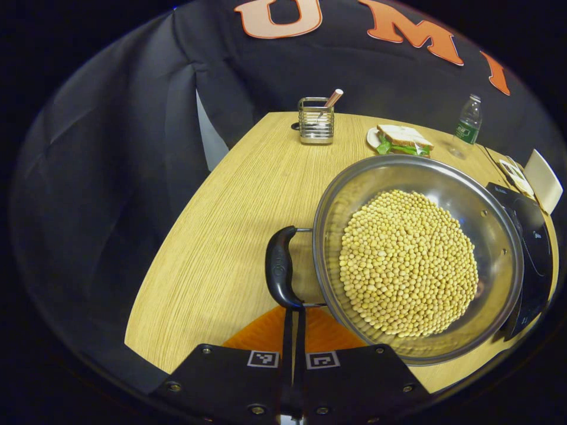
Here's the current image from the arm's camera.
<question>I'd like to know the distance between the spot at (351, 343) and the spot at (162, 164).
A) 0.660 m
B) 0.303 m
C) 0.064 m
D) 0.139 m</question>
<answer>A) 0.660 m</answer>
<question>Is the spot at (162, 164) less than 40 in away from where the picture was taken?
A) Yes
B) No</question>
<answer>A) Yes</answer>
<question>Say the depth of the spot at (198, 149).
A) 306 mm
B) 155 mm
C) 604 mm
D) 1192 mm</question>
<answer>C) 604 mm</answer>
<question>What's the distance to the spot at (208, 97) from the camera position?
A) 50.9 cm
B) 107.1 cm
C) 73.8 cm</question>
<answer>A) 50.9 cm</answer>
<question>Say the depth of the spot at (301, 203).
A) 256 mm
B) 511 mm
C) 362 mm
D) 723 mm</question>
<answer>A) 256 mm</answer>
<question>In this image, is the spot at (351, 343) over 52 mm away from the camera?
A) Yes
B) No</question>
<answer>A) Yes</answer>
